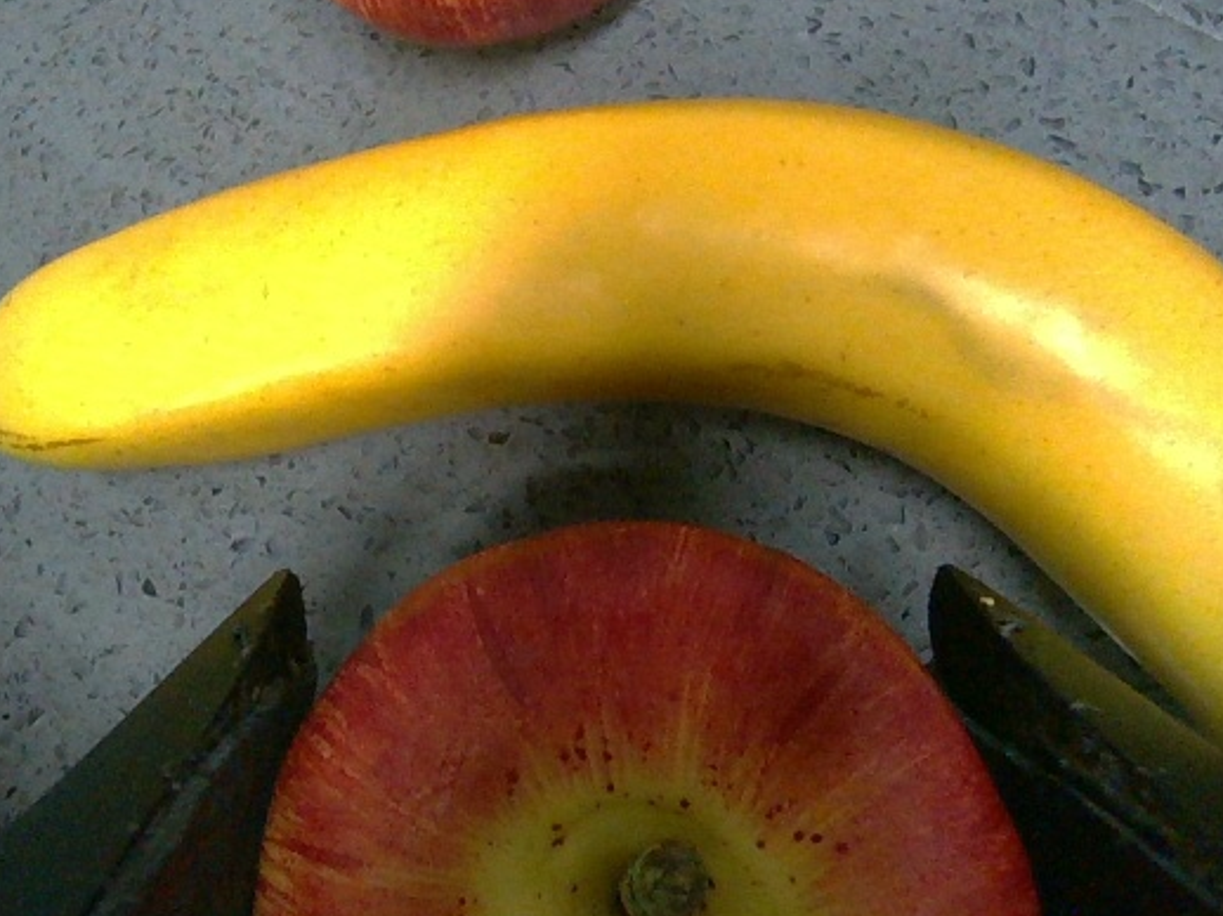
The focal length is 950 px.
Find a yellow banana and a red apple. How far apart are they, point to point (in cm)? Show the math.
Yellow banana: pixel (917, 289), depth ≈ 10.4 cm
Red apple: pixel (612, 714), depth ≈ 7.2 cm
Difference across the image ≈ 5.2 cm
Depth difference = 10.4 − 7.2 = 3.2 cm
Distance = √(difference across the image² + depth difference²) = √(5.2² + 3.2²) = 6.1 cm
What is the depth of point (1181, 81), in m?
0.143
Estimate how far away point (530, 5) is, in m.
0.138
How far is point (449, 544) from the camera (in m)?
0.142
